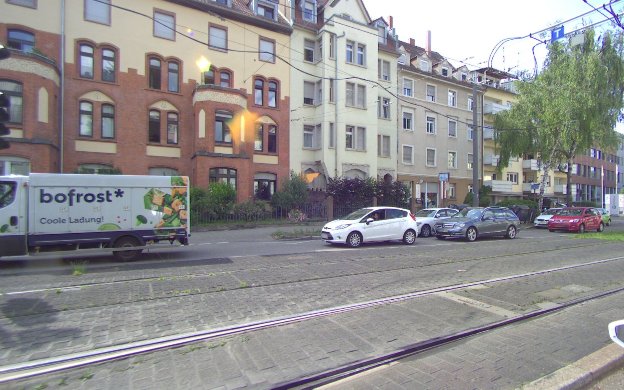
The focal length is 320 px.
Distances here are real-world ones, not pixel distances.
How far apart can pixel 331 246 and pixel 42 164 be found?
1588cm

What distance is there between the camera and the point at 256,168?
950 inches

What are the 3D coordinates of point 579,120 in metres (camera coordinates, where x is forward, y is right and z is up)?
(23.17, 19.24, 5.35)

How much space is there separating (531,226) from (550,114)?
787 centimetres

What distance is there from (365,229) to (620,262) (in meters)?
6.82

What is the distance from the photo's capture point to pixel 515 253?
9196 mm

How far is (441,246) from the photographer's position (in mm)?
10389

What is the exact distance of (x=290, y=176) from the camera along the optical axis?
21828mm

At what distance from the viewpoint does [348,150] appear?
2616cm

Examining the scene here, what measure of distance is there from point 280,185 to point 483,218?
1249cm

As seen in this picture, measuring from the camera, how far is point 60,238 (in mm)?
7913

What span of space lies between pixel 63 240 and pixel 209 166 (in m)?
13.2

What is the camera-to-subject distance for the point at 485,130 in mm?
36754

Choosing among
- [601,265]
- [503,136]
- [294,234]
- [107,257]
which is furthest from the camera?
[503,136]

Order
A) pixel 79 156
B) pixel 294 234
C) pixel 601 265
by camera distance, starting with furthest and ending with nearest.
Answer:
pixel 79 156
pixel 294 234
pixel 601 265

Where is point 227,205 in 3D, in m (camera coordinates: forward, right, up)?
(19.60, -5.29, -0.48)

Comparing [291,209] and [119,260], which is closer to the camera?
[119,260]

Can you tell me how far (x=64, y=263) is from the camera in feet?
27.7

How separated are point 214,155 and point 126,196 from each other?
40.9 ft

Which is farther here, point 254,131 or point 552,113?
point 254,131

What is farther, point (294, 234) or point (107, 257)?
point (294, 234)

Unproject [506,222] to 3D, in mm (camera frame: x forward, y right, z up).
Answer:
(14790, 8901, -1119)

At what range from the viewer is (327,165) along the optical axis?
25.2 m
